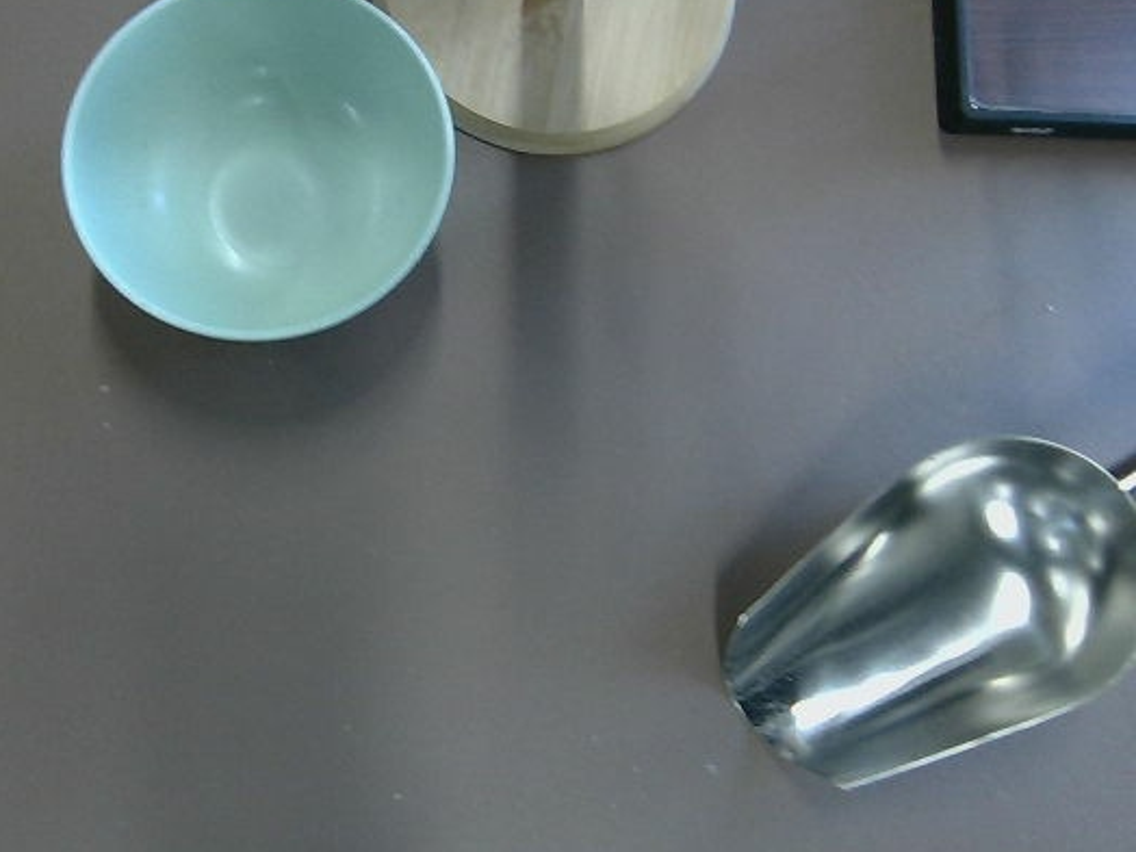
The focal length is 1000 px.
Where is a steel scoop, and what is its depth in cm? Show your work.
Position in the image: (965, 612)
Edges: (896, 481), (988, 738)
Apparent size = √((988 - 896)² + (738 - 481)²) = 273 px
Actual size ≈ 9.5 cm
Distance = focal length · actual size / apparent size = 1000 · 9.5 / 273 = 34.8 cm
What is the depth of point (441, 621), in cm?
37.7
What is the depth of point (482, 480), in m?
0.386
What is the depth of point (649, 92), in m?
0.407
